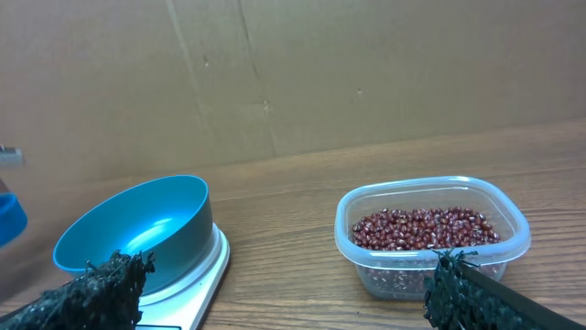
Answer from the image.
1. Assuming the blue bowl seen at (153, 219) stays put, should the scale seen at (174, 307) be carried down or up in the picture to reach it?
up
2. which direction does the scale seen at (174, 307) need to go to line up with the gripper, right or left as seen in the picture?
right
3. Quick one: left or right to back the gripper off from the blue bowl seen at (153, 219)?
right
